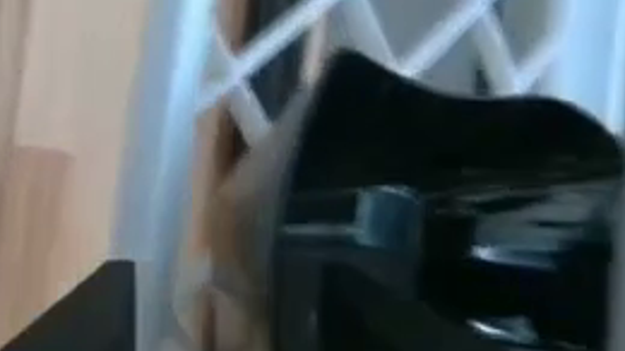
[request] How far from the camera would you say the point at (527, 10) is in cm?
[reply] about 20.6 cm
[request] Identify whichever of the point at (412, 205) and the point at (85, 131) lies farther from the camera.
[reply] the point at (85, 131)
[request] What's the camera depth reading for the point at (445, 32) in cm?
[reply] about 18.4 cm
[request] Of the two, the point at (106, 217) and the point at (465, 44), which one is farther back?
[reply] the point at (106, 217)
